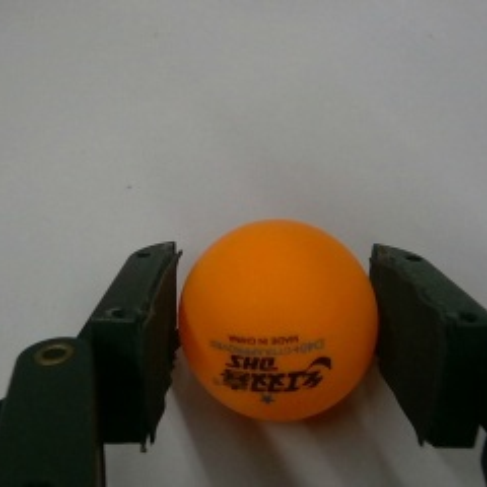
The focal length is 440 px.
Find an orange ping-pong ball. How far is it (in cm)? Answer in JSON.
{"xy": [276, 315], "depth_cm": 6.3}
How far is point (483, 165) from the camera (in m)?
0.13
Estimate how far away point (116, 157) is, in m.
0.14
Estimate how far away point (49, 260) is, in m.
0.12
